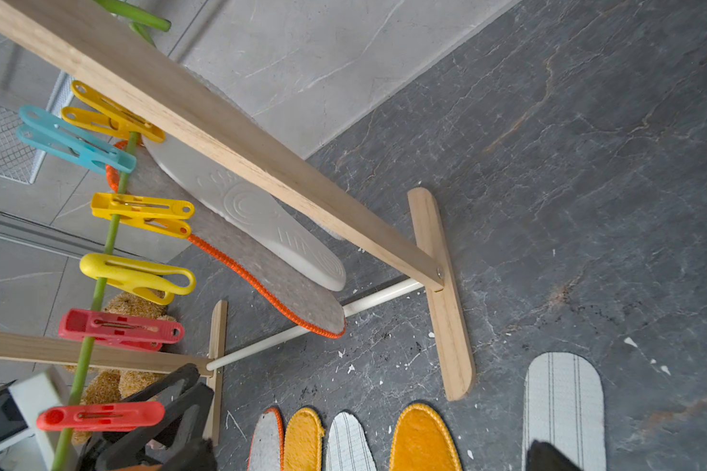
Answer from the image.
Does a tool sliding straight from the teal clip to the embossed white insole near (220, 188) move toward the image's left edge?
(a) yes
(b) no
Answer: (b) no
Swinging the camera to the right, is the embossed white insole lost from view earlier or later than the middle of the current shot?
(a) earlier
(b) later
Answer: (a) earlier
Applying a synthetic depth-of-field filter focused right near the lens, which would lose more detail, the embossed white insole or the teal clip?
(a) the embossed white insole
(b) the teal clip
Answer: (a) the embossed white insole
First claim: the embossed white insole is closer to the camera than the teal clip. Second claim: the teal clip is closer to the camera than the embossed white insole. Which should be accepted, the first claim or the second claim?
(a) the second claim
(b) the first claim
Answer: (a) the second claim
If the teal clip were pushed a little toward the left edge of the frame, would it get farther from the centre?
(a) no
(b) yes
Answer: (b) yes
